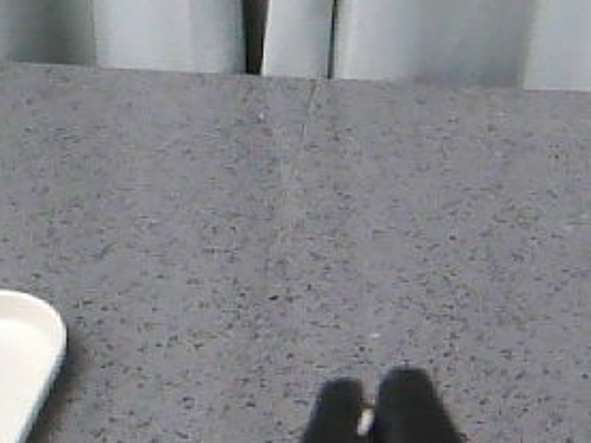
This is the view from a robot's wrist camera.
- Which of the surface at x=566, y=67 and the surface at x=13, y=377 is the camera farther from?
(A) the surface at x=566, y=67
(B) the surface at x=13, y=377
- (A) the surface at x=566, y=67
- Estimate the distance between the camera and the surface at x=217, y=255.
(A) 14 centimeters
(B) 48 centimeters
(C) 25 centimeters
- (B) 48 centimeters
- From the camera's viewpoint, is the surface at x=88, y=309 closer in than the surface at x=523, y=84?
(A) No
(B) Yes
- (B) Yes
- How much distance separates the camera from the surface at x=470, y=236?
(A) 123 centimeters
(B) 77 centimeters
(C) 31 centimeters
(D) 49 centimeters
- (D) 49 centimeters
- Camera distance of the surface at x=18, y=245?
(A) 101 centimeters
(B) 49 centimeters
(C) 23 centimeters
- (B) 49 centimeters
